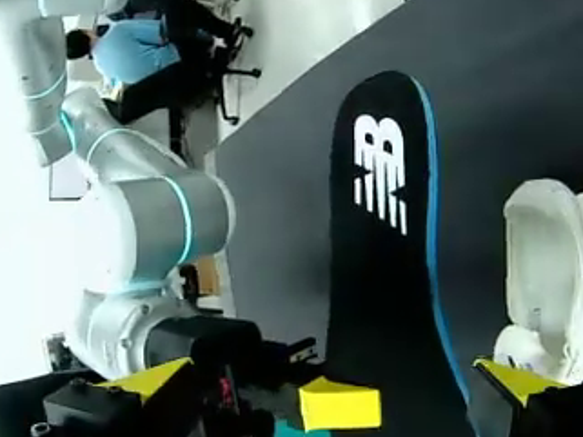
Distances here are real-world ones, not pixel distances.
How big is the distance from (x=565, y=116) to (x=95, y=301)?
0.52 m

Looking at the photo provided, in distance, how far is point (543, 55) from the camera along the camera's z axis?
33.5 centimetres

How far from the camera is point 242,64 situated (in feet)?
8.22

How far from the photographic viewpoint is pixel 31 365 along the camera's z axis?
231.2 cm

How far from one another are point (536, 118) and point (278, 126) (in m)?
0.52

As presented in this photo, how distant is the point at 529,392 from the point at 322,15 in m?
2.06

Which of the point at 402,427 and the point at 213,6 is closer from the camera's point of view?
the point at 402,427

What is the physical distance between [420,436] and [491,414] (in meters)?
0.10

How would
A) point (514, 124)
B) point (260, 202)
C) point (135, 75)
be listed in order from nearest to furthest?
1. point (514, 124)
2. point (260, 202)
3. point (135, 75)

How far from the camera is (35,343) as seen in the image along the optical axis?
2.37 meters

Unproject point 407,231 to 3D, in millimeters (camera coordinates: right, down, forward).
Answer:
(50, 5, 160)

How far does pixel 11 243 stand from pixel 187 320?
9.807ft

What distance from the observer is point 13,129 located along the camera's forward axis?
2.50 metres

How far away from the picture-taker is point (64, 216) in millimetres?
2685

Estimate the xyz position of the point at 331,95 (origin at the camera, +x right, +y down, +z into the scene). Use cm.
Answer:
(6.6, -21.3, 63.7)

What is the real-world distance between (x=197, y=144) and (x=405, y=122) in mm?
3173

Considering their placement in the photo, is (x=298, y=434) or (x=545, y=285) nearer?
(x=545, y=285)

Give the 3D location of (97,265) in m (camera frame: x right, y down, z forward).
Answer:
(-0.185, 0.044, 0.330)

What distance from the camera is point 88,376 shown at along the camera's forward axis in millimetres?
1829

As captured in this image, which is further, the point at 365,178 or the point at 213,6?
the point at 213,6

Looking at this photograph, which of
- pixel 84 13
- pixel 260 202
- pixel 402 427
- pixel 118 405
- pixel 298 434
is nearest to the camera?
pixel 118 405

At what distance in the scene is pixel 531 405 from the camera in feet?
0.19

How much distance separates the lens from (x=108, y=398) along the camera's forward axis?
0.245 ft
